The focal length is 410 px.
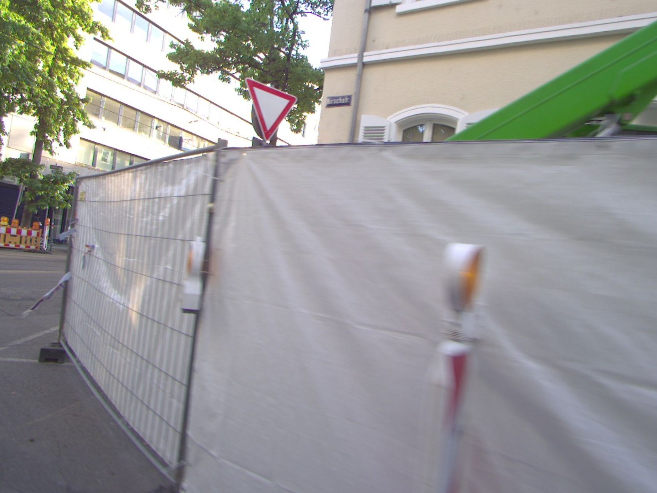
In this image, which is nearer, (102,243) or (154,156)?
(102,243)

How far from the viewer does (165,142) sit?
31477 mm

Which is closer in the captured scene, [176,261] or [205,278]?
[205,278]

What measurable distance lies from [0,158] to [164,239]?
2186 cm

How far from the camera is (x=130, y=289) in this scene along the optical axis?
3.17 m

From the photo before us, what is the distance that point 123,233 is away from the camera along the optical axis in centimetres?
329

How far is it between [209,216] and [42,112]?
23.2 metres

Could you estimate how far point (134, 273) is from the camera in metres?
3.10

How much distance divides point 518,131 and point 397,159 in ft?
1.60

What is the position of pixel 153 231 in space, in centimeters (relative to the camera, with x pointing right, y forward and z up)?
(-120, 282, 10)

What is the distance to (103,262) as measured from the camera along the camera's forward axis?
12.9ft

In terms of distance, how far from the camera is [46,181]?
20.1 meters

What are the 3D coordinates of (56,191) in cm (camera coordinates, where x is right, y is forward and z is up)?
(-1318, 2016, 256)

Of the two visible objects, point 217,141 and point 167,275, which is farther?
point 167,275

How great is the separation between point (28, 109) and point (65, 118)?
18.2ft

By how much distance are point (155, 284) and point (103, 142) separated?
2887cm

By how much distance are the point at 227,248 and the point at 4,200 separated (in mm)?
27781

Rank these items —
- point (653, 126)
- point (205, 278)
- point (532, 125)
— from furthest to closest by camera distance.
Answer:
point (205, 278) > point (532, 125) > point (653, 126)

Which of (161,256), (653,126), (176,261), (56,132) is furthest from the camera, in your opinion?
(56,132)

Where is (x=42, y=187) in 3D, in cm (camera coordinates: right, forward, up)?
(-1392, 2026, 274)

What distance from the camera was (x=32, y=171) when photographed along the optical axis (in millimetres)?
20079

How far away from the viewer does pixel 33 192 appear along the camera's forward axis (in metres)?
20.4

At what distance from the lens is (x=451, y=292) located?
1.47 meters
